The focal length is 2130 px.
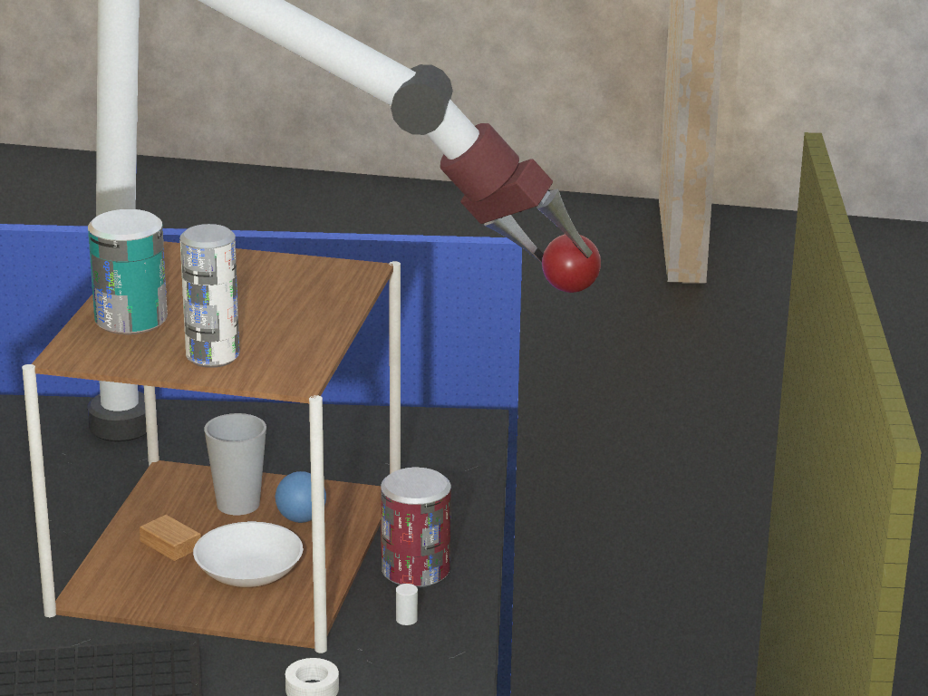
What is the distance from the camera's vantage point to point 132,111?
2390mm

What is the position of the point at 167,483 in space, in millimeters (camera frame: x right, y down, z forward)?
(-341, 156, 2453)

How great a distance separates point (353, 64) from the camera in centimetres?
229.6

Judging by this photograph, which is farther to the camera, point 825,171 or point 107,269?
point 825,171

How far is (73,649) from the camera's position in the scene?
2.13 m

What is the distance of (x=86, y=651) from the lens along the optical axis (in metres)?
2.13

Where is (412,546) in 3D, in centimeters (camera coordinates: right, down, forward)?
(-5.4, 20.8, 224.6)

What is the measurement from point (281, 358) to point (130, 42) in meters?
0.46

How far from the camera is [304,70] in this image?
5.05 m

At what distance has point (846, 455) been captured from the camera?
6.808 feet

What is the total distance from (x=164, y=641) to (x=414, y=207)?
287.5 cm

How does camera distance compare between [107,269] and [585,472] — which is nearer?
[107,269]

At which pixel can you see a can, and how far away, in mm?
(209, 294), 2057 mm

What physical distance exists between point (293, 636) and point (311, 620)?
1.35 inches

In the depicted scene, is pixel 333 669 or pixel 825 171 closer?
pixel 333 669

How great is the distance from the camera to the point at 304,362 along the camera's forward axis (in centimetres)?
211.0

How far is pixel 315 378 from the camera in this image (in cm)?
207.9

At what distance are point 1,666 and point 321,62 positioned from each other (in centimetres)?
72.0
